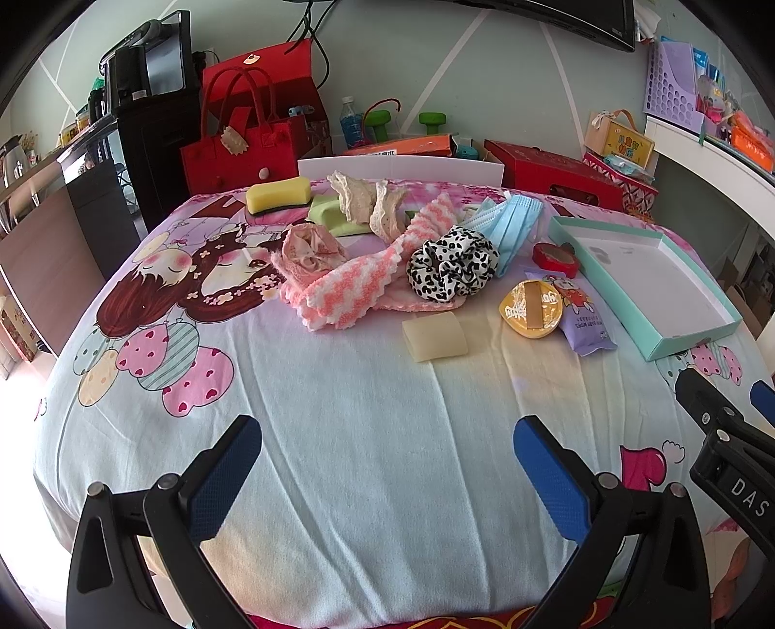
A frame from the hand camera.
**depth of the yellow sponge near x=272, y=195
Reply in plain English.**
The yellow sponge near x=272, y=195 appears at a camera distance of 0.368 meters.

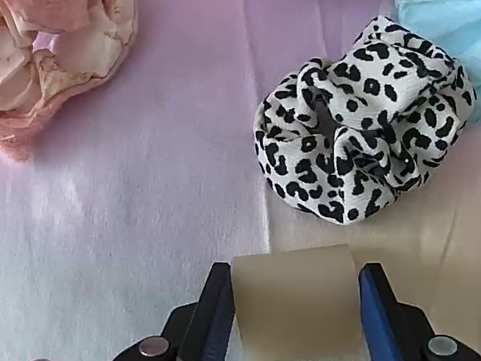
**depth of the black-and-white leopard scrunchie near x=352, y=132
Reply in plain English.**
The black-and-white leopard scrunchie near x=352, y=132 appears at a camera distance of 0.116 meters.

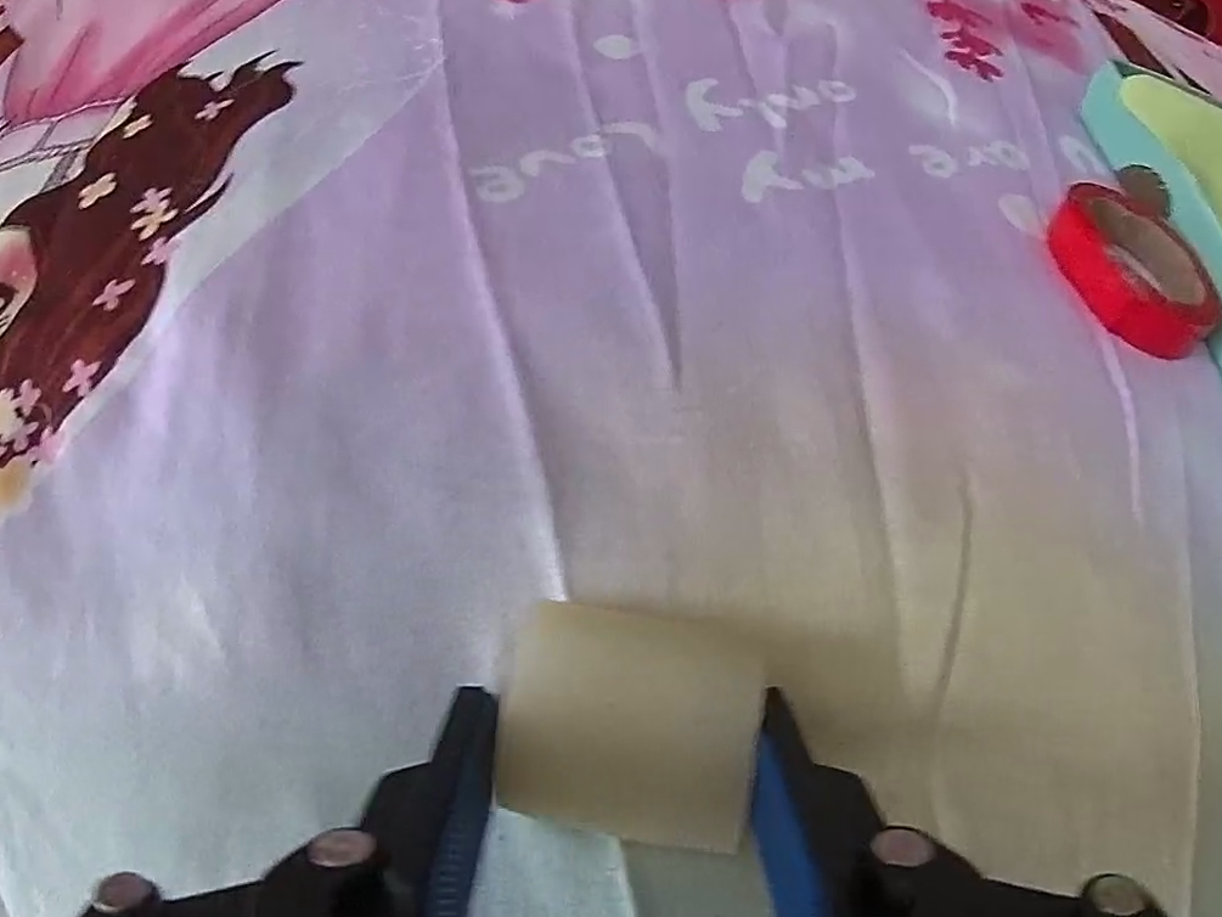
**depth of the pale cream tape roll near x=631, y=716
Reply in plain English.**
The pale cream tape roll near x=631, y=716 appears at a camera distance of 0.108 meters.

